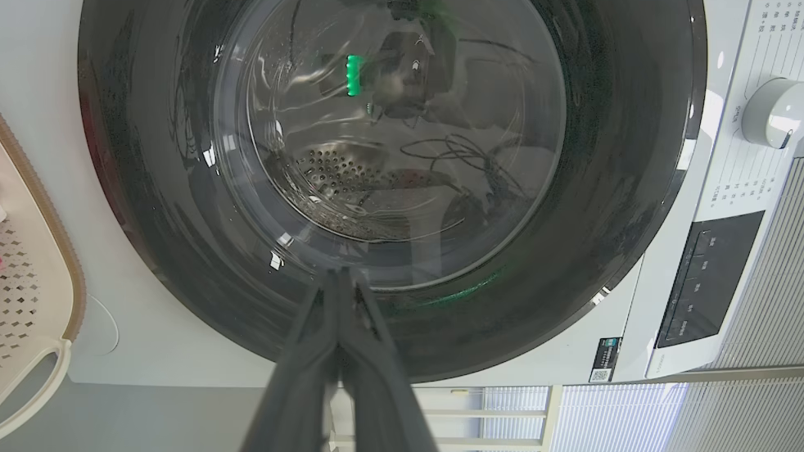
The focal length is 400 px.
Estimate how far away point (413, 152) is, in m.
0.359
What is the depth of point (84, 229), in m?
0.392
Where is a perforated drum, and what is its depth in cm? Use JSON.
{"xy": [350, 175], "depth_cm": 37.6}
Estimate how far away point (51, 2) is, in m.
0.293
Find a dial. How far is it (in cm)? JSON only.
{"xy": [781, 111], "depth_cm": 27.8}
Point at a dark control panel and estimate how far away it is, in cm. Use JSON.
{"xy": [706, 282], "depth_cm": 36.2}
